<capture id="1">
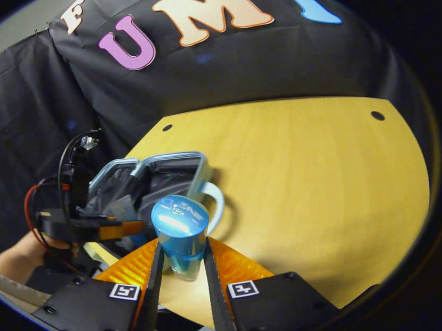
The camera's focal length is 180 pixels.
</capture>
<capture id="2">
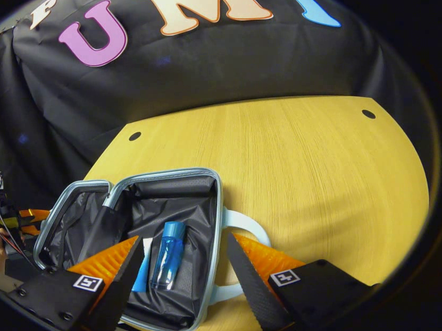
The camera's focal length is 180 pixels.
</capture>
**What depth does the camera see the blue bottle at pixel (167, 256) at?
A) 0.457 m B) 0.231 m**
B

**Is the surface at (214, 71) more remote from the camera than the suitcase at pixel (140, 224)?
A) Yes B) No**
A

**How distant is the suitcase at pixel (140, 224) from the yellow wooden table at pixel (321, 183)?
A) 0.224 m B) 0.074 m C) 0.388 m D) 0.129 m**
C

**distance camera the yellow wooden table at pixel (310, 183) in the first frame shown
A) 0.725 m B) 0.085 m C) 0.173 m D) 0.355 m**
D

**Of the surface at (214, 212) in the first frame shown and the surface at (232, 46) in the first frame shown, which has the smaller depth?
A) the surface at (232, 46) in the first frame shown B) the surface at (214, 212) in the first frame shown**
B

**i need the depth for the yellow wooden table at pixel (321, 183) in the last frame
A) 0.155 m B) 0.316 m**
B

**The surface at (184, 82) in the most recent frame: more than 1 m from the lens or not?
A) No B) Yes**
A

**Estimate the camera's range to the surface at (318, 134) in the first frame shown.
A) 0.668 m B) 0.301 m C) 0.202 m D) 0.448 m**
D

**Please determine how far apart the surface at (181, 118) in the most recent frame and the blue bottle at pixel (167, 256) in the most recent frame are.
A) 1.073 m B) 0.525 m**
B

